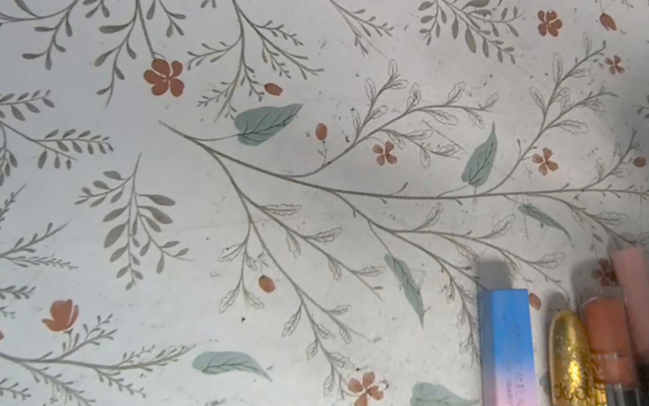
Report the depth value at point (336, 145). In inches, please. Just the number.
9.9

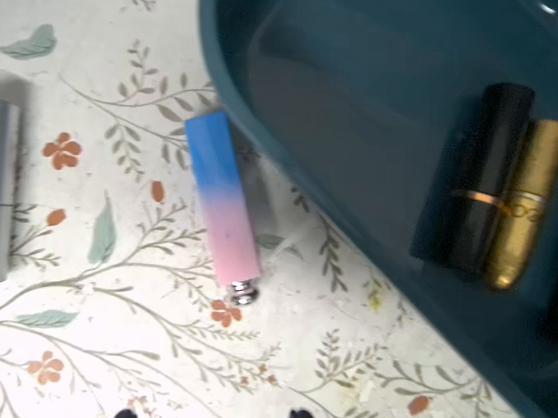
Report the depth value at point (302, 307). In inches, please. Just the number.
7.7

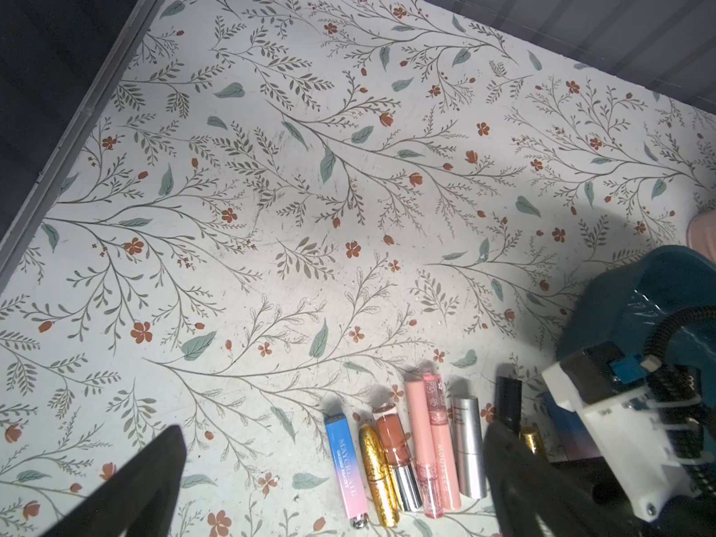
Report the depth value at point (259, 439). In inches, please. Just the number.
10.1

